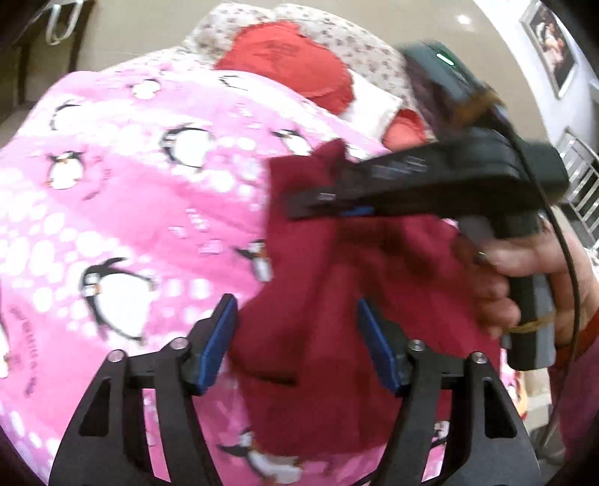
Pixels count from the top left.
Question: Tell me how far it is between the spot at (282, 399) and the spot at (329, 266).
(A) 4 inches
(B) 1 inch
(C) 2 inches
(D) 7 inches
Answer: A

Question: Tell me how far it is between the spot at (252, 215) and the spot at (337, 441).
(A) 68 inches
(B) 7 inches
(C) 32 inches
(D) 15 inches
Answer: B

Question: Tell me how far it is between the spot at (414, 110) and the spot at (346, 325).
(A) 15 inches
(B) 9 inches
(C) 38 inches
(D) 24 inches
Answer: C

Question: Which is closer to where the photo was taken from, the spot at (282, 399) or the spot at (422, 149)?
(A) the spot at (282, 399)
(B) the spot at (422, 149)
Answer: B

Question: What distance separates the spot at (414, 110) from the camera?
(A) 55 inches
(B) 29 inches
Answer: B

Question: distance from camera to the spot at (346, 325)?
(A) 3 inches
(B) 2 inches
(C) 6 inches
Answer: C

